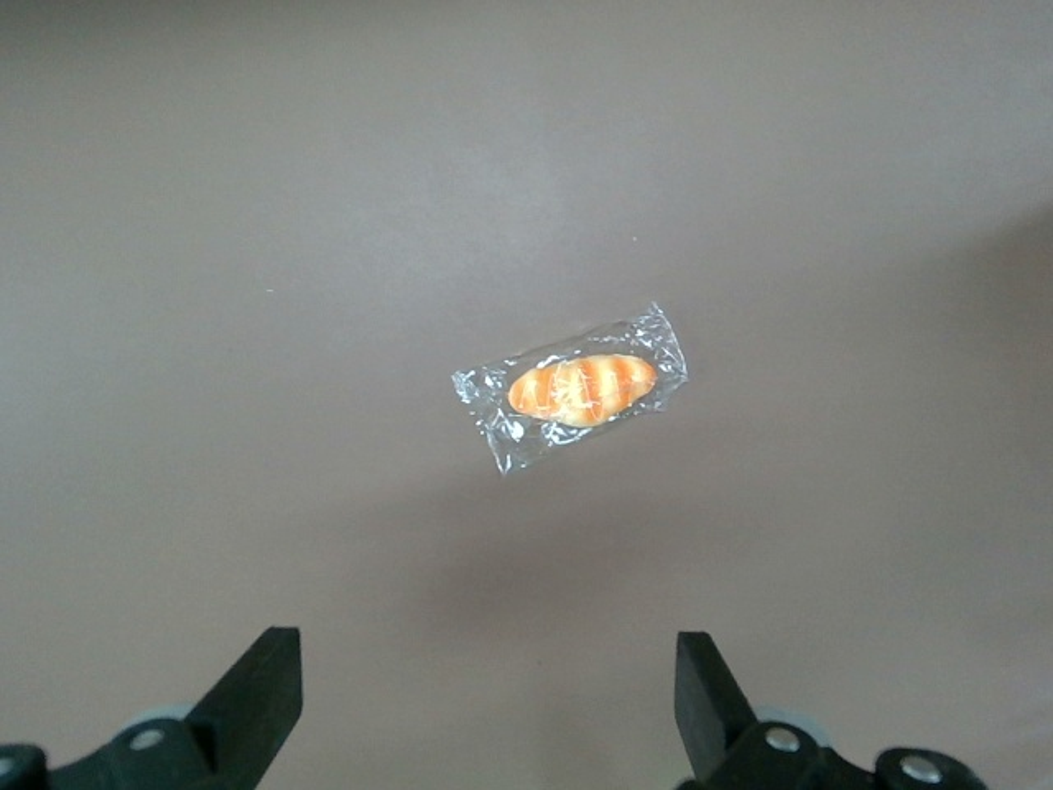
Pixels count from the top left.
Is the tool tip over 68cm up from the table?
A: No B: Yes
A
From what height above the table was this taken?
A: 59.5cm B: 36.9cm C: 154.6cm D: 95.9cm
A
